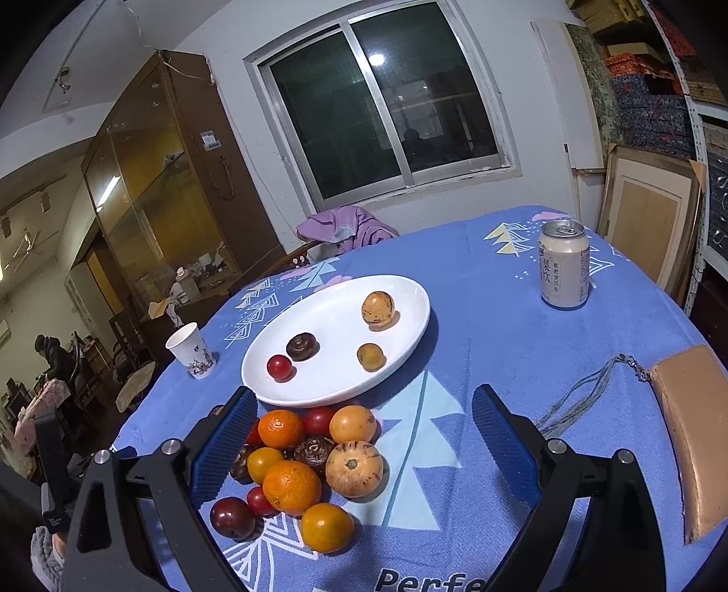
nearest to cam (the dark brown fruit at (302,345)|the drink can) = The drink can.
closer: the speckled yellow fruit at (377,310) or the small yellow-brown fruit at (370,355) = The small yellow-brown fruit.
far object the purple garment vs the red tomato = The purple garment.
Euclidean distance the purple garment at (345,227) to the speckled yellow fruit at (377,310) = 90.6 cm.
